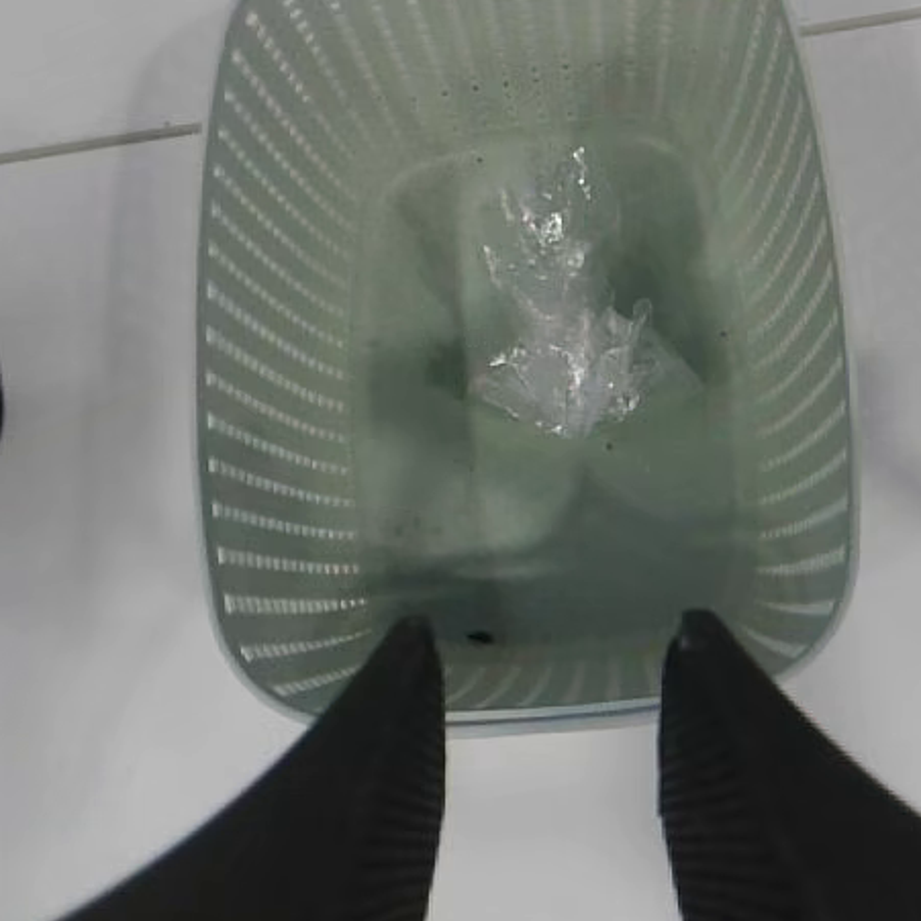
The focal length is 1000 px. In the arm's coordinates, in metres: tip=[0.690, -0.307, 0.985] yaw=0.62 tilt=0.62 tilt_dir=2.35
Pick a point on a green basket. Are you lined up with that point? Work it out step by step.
Green basket: pixel (256, 495)
Spot straight below the gripper: (606, 628)
Gap right in the image ≈ -0.088 m
Gap up in the image ≈ 0.036 m
Image right, in the arm's axes = (cos(yaw), sin(yaw)) = (cos(0.62), sin(0.62)) = (0.814, 0.581)
Image up, in the arm's axes = (-sin(yaw), cos(yaw)) = (-0.581, 0.814)
Move = gap right × image right + gap up × image up = -0.088 × (0.814, 0.581) + 0.036 × (-0.581, 0.814) = (-0.093, -0.022) m
Target = tip + move = (0.690, -0.307) + (-0.093, -0.022) = (0.597, -0.329) m
Distance to move = √((-0.093)² + (-0.022)²) = 0.096 m
Lined up (within 0.02 m)? 0.096 ≥ 0.02, so no
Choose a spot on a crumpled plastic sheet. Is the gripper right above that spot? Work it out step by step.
Crumpled plastic sheet: pixel (562, 350)
Spot straight below the gripper: (606, 628)
Gap right in the image ≈ -0.010 m
Gap up in the image ≈ 0.079 m
Image right, in the arm's axes = (cos(yaw), sin(yaw)) = (cos(0.62), sin(0.62)) = (0.814, 0.581)
Image up, in the arm's axes = (-sin(yaw), cos(yaw)) = (-0.581, 0.814)
Move = gap right × image right + gap up × image up = -0.010 × (0.814, 0.581) + 0.079 × (-0.581, 0.814) = (-0.054, 0.058) m
Target = tip + move = (0.690, -0.307) + (-0.054, 0.058) = (0.636, -0.249) m
Distance to move = √((-0.054)² + 0.058²) = 0.079 m
Lined up (within 0.02 m)? 0.079 ≥ 0.02, so no
